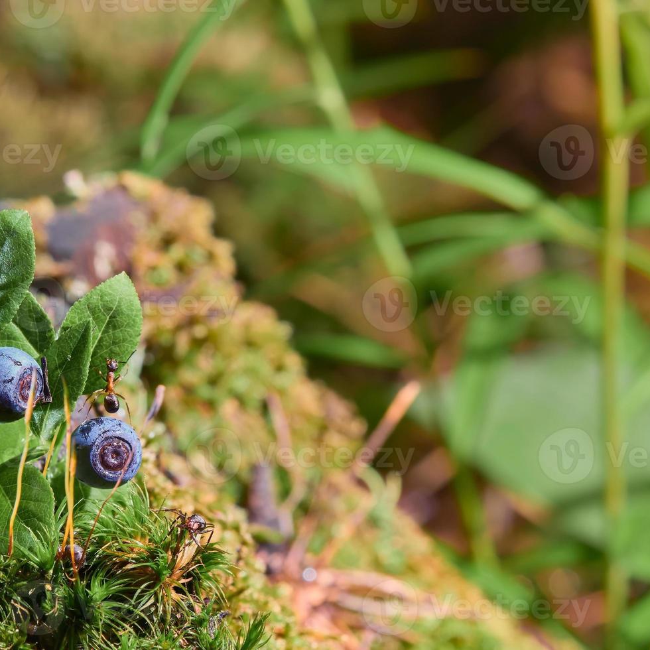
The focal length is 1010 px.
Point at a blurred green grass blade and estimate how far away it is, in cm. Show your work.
Position in the image: (413, 160)
Edges: (245, 141), (540, 190)
Apparent span = √((540 - 245)² + (190 - 141)²) = 299 px
Physical span ≈ 5.1 cm
Depth = focal length · physical span / apparent span = 1010 · 5.1 / 299 = 17.2 cm
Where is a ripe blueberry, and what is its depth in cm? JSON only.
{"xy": [2, 383], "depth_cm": 9.0}
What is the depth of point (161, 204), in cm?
15.3
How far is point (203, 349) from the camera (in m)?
0.147
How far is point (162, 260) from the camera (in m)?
0.147
